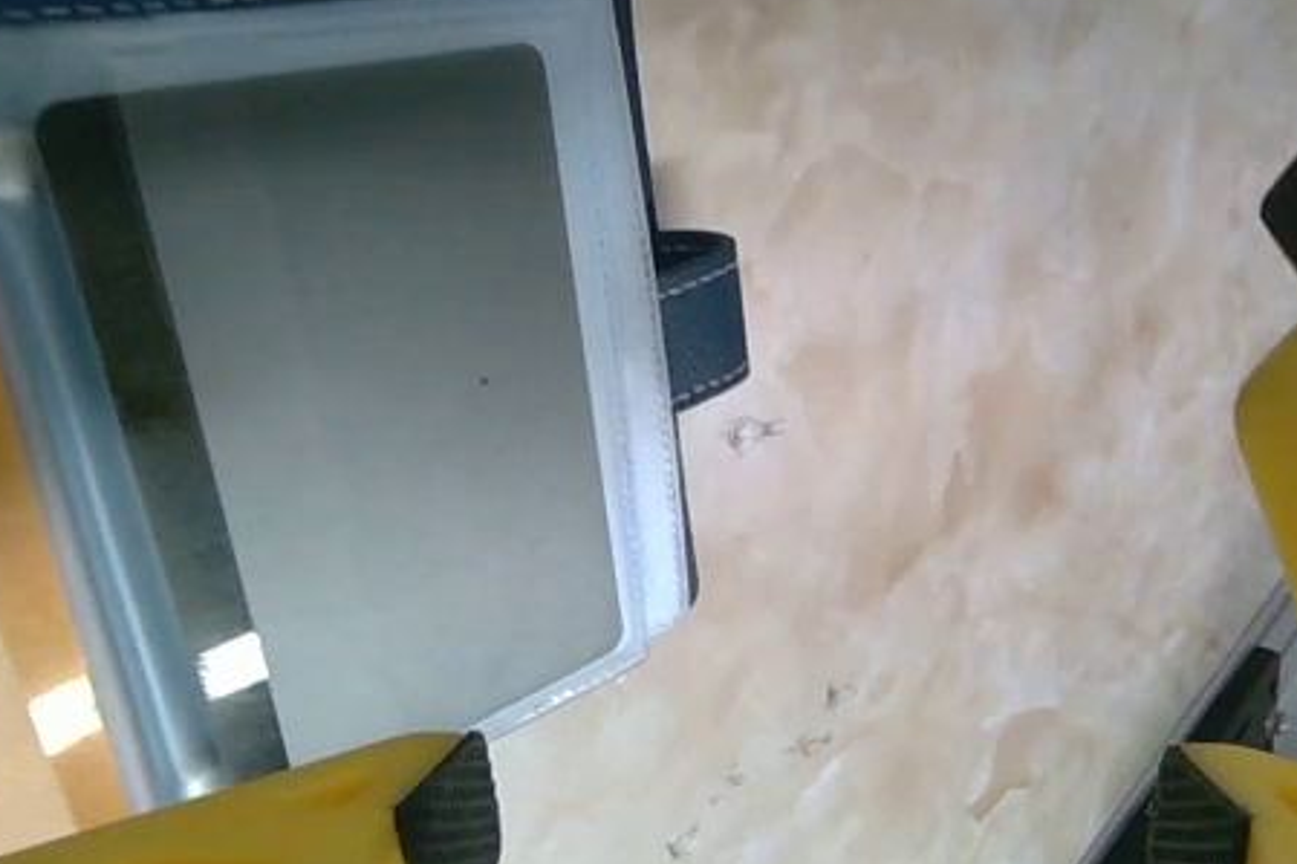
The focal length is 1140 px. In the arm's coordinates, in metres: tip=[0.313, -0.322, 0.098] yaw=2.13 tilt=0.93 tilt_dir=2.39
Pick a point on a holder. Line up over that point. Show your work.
Holder: at (319, 374)
Spot straight below the gripper: (362, 574)
Gap right in the image ≈ -0.003 m
Gap up in the image ≈ 0.025 m
Image right, in the arm's axes = (cos(yaw), sin(yaw)) = (cos(2.13), sin(2.13)) = (-0.531, 0.848)
Image up, in the arm's axes = (-sin(yaw), cos(yaw)) = (-0.848, -0.531)
Move = gap right × image right + gap up × image up = -0.003 × (-0.531, 0.848) + 0.025 × (-0.848, -0.531) = (-0.020, -0.016) m
Target = tip + move = (0.313, -0.322) + (-0.020, -0.016) = (0.293, -0.338) m
Distance to move = √((-0.020)² + (-0.016)²) = 0.026 m
Lined up before the move (within 0.02 m)? 0.026 ≥ 0.02, so no
